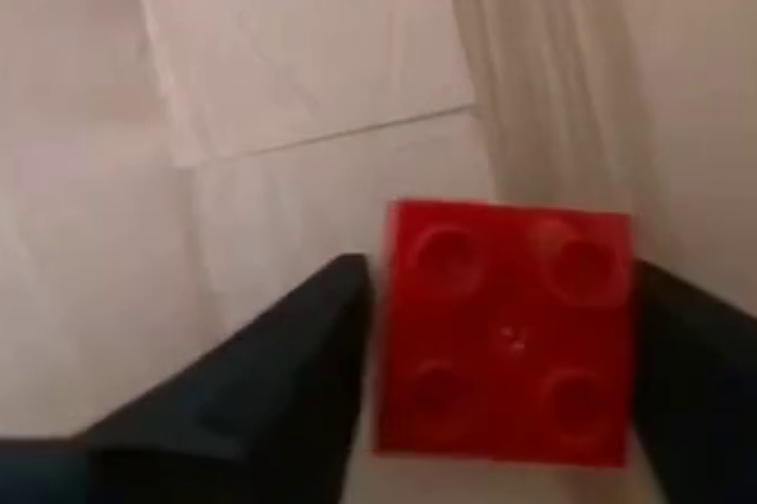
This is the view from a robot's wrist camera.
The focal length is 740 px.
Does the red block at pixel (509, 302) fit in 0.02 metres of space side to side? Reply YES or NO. NO
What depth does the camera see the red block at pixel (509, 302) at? 96 millimetres
